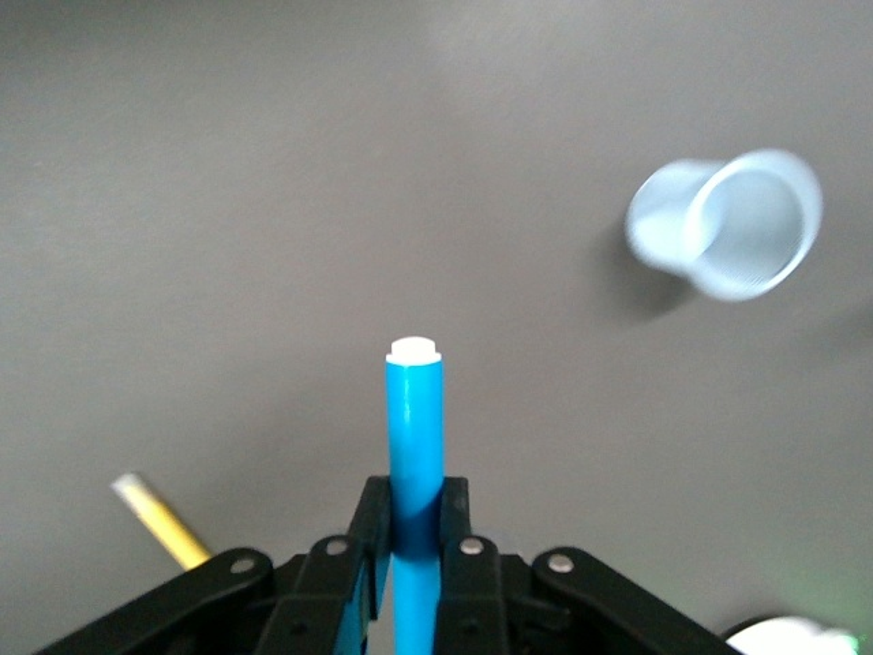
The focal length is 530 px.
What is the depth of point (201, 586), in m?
0.103
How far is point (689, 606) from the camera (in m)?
0.550
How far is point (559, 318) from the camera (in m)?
0.445
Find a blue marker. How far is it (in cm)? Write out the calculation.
Pixel: (413, 444)
Edge pixels: (392, 496), (441, 496)
Span in the image = 441 - 392 = 49 px
True span ~ 1.4 cm
Distance = focal length * true span / span in the image = 530 * 1.4 / 49 = 15.1 cm
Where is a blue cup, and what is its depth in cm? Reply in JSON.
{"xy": [729, 227], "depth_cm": 40.4}
